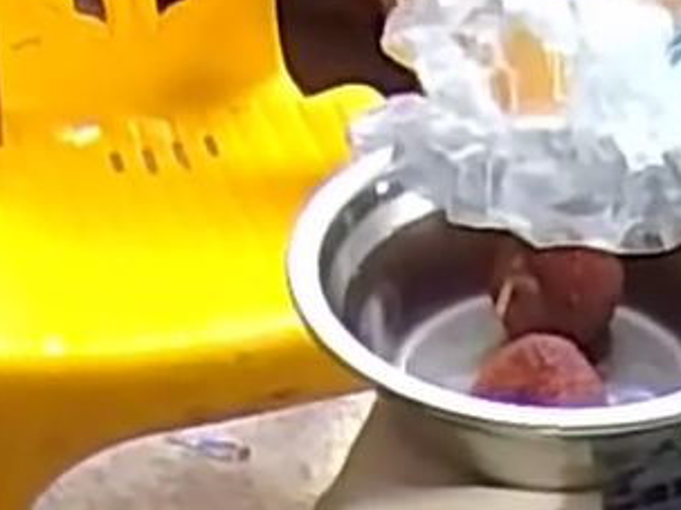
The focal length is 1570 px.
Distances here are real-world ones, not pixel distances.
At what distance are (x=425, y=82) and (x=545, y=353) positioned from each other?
10.3cm

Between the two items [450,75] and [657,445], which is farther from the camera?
[450,75]

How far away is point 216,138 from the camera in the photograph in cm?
146.1

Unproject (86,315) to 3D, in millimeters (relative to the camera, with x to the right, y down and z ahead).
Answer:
(-249, 59, 1532)

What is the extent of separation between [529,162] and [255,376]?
2.234ft

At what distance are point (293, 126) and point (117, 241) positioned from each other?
0.195m

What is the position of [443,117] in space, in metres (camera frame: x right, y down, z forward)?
(0.031, -0.040, 0.473)

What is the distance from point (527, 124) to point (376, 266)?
65 millimetres

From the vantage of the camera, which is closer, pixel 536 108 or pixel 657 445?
pixel 657 445

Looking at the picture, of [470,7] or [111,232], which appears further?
[111,232]

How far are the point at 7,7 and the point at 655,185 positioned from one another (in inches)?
44.66

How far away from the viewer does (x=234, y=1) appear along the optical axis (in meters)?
1.518

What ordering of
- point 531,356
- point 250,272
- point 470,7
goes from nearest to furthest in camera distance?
point 531,356
point 470,7
point 250,272

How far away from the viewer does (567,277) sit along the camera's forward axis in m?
0.444

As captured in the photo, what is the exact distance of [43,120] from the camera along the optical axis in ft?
4.820

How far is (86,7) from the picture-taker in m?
1.492

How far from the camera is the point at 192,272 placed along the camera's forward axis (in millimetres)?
1456

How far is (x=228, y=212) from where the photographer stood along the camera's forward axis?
1.406 m

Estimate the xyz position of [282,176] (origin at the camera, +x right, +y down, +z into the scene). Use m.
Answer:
(-0.051, -0.069, 1.389)

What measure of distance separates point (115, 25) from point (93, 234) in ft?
0.655

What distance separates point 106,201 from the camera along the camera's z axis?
1.441 meters

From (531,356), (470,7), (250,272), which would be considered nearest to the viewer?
(531,356)

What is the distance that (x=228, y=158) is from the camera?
1.426 meters
